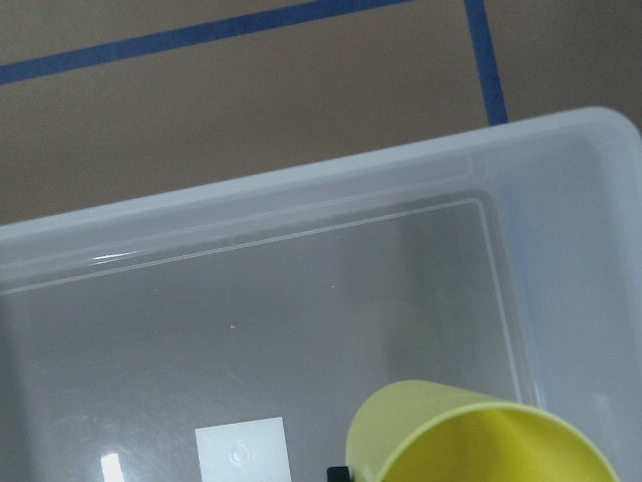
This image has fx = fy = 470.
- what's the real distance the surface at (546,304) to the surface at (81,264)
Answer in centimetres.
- 23.4 cm
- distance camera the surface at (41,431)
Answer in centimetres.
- 23.8 cm
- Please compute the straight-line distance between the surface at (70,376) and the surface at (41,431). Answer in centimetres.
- 3.2 cm
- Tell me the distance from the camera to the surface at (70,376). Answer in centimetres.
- 23.8 cm
